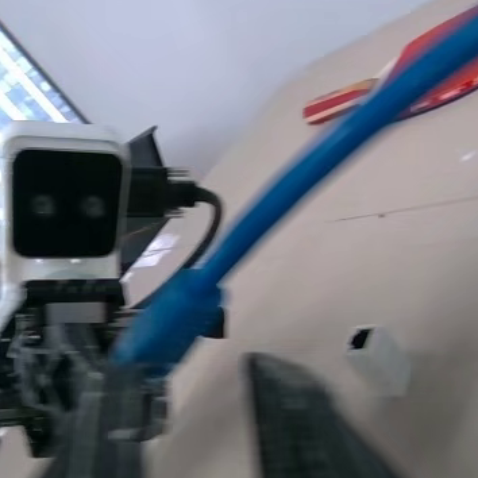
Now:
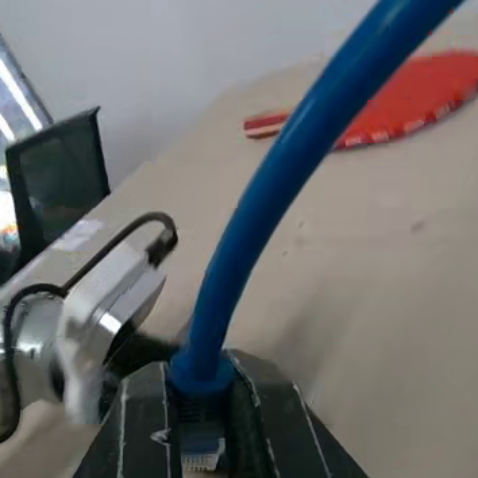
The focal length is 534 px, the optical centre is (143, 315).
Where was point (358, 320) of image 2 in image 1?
[460, 282]
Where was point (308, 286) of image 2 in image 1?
[401, 258]
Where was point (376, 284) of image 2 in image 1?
[472, 243]
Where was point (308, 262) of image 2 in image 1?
[396, 235]
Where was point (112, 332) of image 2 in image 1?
moved
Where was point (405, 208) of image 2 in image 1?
out of view
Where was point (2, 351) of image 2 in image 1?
moved
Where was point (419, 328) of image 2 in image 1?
out of view
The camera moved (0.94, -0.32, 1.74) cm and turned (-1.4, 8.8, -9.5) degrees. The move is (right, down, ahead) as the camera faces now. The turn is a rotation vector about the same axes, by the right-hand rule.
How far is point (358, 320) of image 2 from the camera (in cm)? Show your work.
Match in image 1: (460, 282)
Lens distortion: small
With the camera's turn undone = (460, 282) rotated by (1.4, -8.8, 9.5) degrees = (360, 314)
Disparity in y = 314 - 320 = -6 px, too small to triangulate
Estimated depth ≈ 28.5 cm
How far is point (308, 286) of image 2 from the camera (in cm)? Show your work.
Match in image 1: (401, 258)
Lens distortion: small
With the camera's turn undone = (401, 258) rotated by (1.4, -8.8, 9.5) degrees = (313, 283)
Disparity in x = 313 - 308 = 5 px, too small to triangulate
Estimated depth ≈ 33.2 cm
